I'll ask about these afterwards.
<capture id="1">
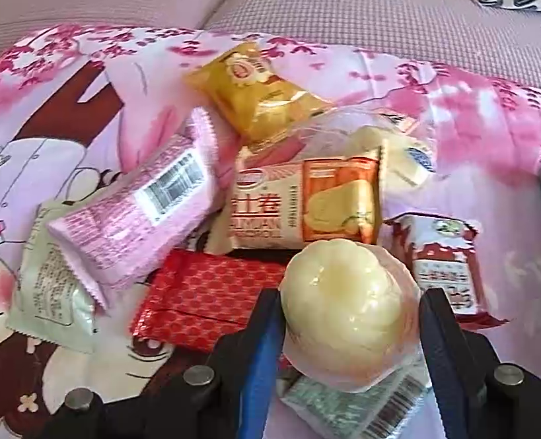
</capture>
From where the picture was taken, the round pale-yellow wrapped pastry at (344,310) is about 96 mm away.
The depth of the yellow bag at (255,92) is 257 mm.
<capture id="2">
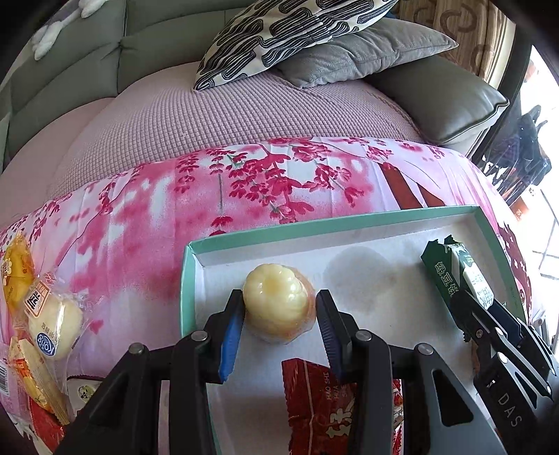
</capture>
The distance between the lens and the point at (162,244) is 148 mm.
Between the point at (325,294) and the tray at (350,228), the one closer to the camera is the point at (325,294).
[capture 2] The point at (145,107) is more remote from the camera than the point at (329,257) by 107 mm.
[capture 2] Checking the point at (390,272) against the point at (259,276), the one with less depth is the point at (259,276).
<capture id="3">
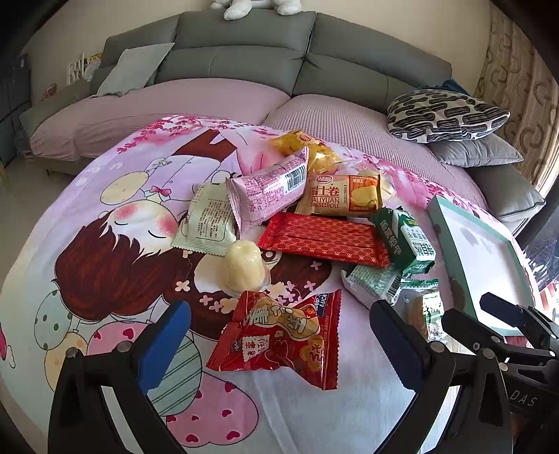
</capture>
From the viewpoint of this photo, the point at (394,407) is 116 mm away.
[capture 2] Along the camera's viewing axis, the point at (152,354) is 67 mm out.
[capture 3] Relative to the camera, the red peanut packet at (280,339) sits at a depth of 119 mm.
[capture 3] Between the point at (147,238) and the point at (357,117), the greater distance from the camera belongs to the point at (357,117).
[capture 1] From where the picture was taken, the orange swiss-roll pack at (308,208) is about 203 mm away.
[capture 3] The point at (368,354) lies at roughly 149 mm from the camera.
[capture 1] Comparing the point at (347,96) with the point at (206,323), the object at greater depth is the point at (347,96).
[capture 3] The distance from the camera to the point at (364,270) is 181 mm.
